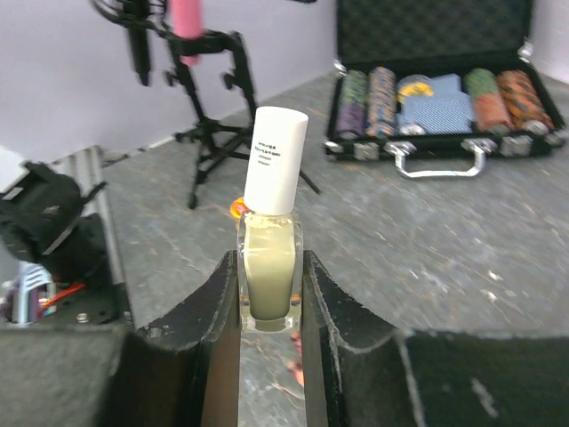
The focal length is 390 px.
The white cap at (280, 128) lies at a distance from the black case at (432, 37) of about 63.7 cm.
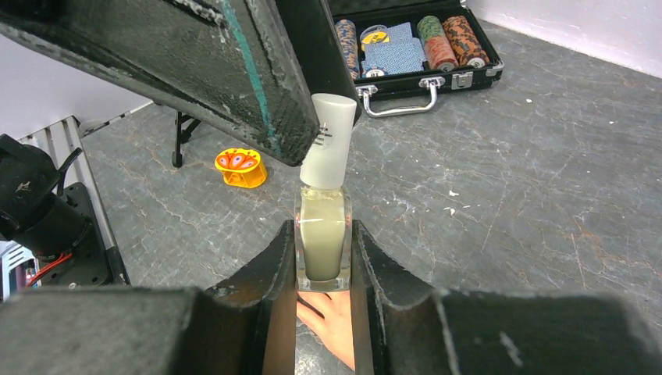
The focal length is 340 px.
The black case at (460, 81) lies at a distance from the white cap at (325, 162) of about 42.8 cm.
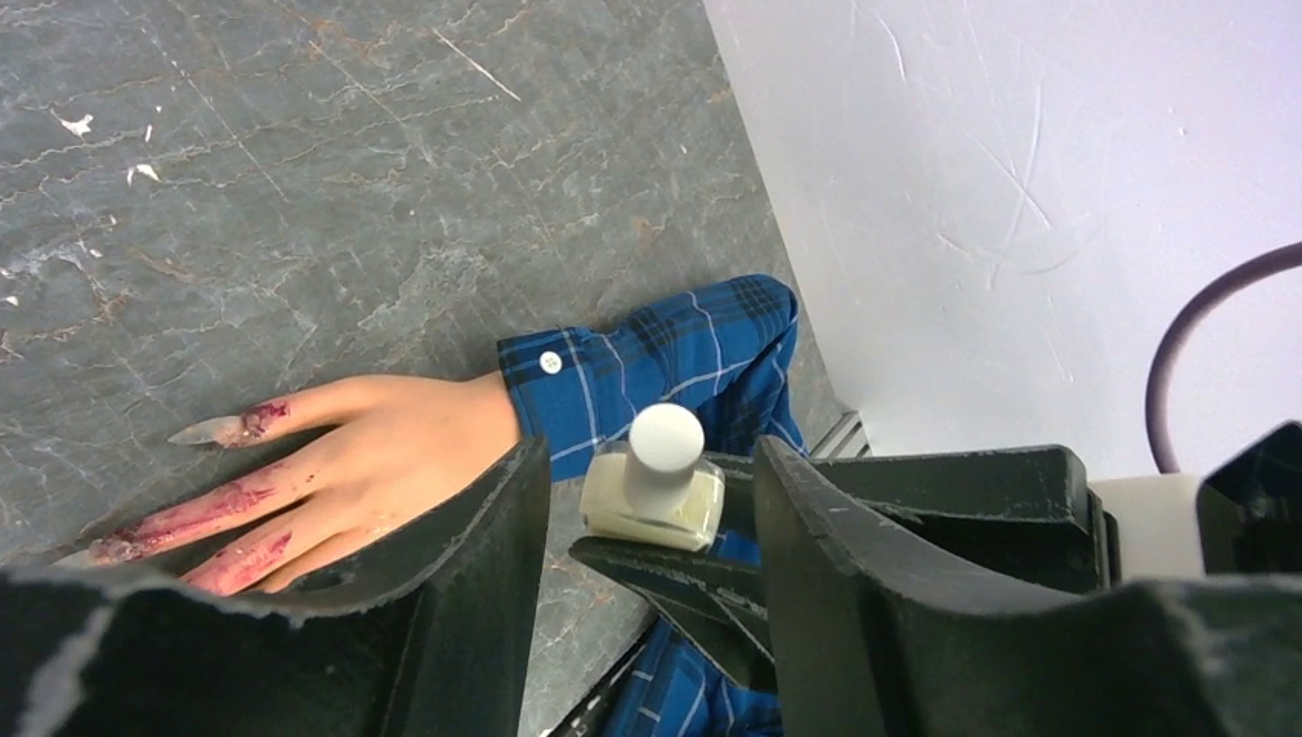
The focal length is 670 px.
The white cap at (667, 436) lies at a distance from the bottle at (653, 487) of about 1.9 cm.
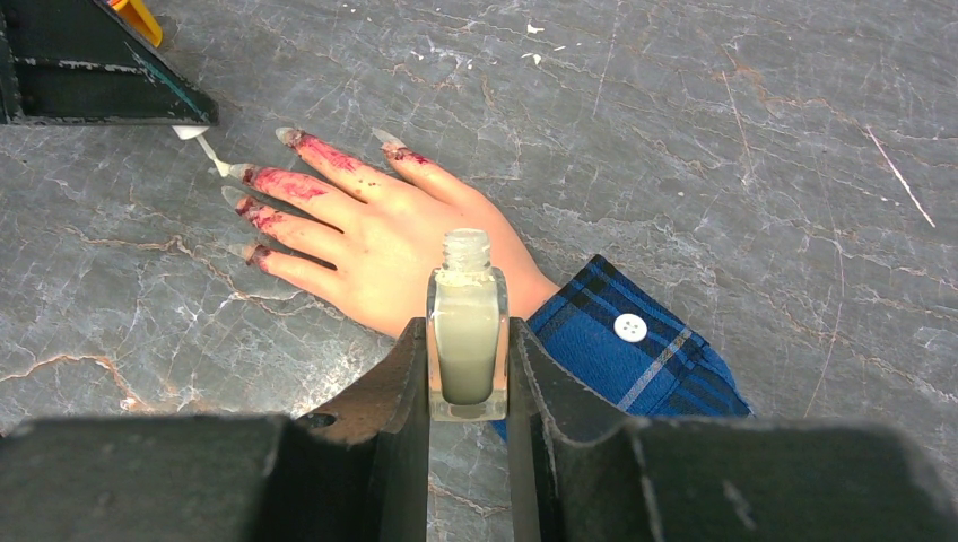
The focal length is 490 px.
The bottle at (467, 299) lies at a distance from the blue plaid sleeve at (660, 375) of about 9.9 cm.
